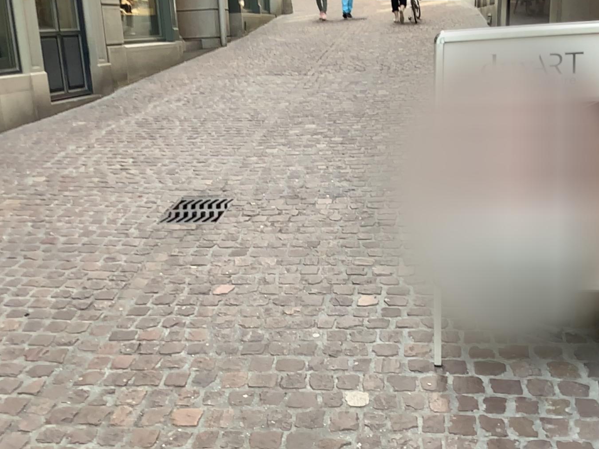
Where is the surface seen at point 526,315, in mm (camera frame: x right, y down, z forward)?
(880, 353, 2781)

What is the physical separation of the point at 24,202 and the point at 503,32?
3341 mm

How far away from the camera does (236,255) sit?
11.8ft

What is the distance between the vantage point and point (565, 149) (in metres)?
2.40

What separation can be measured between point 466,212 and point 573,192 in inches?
13.7

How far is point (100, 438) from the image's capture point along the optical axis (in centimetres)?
226

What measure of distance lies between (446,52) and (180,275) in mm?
1658

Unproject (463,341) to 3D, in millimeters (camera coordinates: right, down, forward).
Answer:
(607, 436, 2648)

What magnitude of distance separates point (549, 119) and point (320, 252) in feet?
4.79

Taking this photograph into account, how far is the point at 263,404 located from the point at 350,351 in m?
0.44

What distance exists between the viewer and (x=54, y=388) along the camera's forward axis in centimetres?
255

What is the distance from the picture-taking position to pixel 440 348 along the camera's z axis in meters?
2.62

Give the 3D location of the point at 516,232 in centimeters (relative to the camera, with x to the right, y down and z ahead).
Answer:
(74, 3, 245)

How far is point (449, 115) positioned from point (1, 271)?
2375 mm

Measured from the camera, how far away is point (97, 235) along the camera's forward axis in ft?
13.0

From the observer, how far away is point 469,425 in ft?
7.21

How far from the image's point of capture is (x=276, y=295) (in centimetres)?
313

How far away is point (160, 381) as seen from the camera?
255 centimetres

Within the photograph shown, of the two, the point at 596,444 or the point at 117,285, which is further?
the point at 117,285
